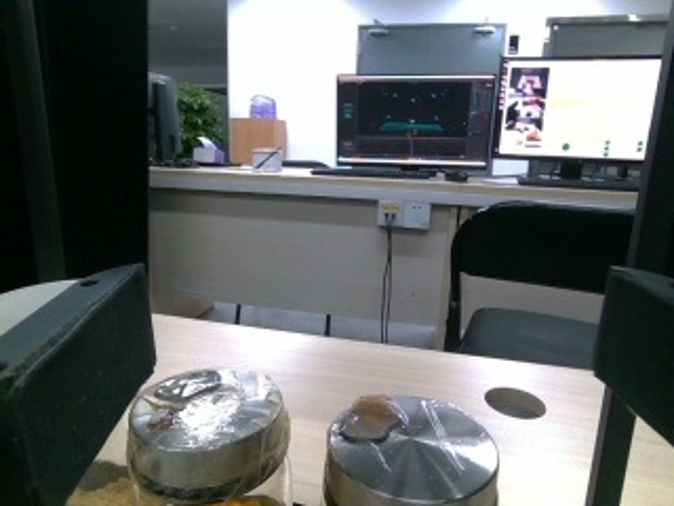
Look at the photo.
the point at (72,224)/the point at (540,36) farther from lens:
The point at (540,36)
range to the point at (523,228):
0.92 m
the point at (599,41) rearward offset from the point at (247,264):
1.78 m
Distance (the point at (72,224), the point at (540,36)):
3.53 m
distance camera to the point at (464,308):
1.55 m
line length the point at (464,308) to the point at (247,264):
0.82 m
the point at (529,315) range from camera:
1.31 m
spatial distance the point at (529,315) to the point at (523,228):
0.49 m
